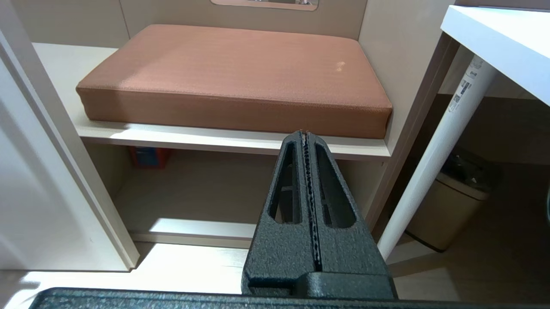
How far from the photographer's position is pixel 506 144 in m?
1.216

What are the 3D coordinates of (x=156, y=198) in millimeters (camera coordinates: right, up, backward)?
(-400, -137, -928)

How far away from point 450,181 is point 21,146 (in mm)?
992

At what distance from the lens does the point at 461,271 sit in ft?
2.845

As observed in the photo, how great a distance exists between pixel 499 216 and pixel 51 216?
1412 mm

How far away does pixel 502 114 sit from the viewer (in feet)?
3.625

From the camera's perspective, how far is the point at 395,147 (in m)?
0.585

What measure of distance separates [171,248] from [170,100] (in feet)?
1.632

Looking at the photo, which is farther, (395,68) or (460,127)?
(395,68)

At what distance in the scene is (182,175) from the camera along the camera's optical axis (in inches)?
39.57

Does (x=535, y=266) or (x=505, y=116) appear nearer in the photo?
(x=535, y=266)

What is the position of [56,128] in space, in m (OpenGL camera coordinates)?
(-0.386, 0.053, -0.486)

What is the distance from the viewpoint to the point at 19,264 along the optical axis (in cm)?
76.7

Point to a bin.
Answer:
[450, 210]

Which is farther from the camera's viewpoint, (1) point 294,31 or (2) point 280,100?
(1) point 294,31

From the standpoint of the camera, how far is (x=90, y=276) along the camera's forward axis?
0.794 metres

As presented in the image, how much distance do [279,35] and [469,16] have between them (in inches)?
23.32

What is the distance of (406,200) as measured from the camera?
591mm
